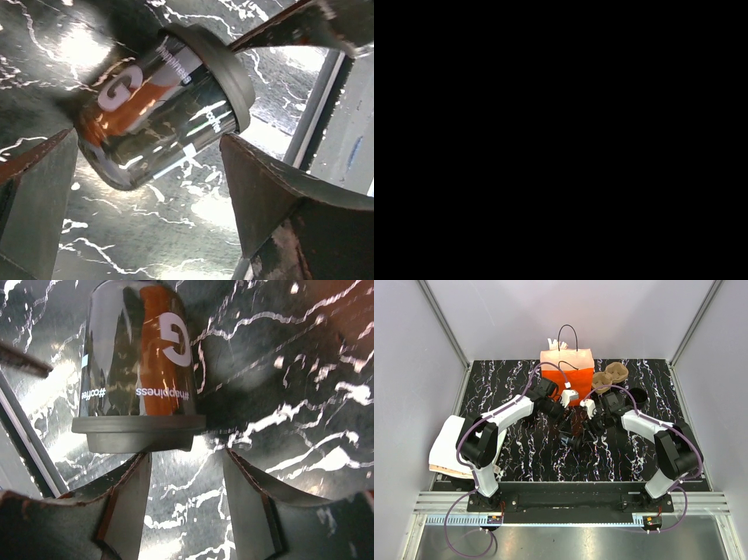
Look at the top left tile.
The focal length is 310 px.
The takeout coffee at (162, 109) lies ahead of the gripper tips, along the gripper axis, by 25 mm.
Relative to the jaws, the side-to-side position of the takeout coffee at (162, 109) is 6 mm to the right.
